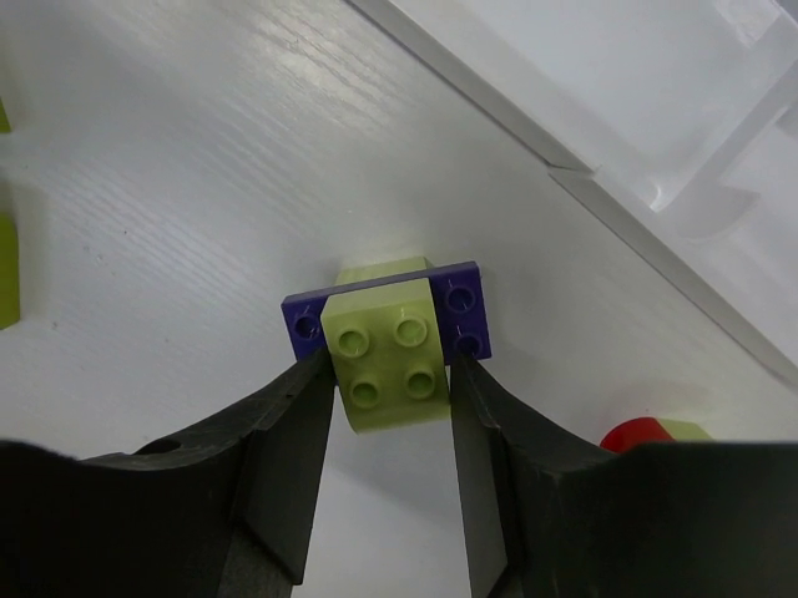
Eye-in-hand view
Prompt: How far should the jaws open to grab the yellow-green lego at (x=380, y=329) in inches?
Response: Something like 1.2in.

